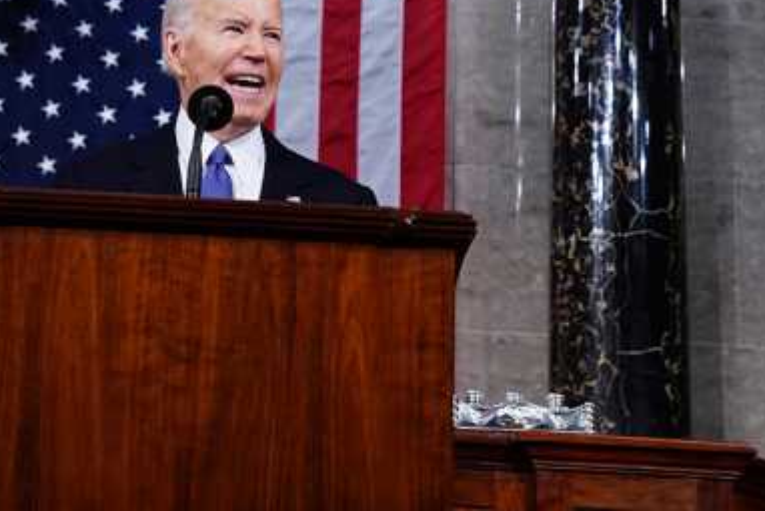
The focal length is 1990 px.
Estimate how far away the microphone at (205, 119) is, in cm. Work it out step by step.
Edge pixels: (225, 89), (185, 192)
Real size parallel to the image plane ~ 24.0 cm
Size in pixels = sqrt((225 - 185)**2 + (192 - 89)**2) = 110 px
Distance from the camera = focal length * real size / size in pixels = 1990 * 24.0 / 110 = 434.2 cm
